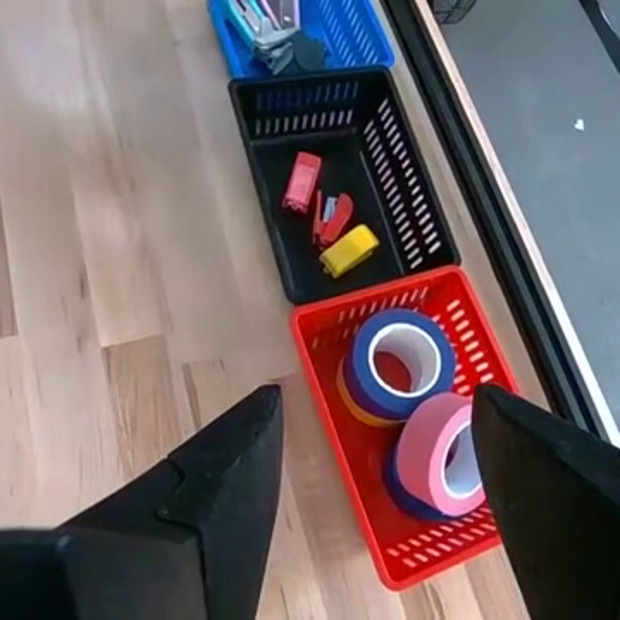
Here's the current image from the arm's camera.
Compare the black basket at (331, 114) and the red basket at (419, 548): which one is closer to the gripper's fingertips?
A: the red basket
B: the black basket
A
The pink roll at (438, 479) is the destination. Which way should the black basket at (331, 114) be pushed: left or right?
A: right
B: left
A
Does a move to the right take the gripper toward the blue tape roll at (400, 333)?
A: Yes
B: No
A
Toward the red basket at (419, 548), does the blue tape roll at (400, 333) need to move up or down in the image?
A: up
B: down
B
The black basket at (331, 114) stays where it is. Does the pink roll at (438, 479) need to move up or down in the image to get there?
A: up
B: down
A
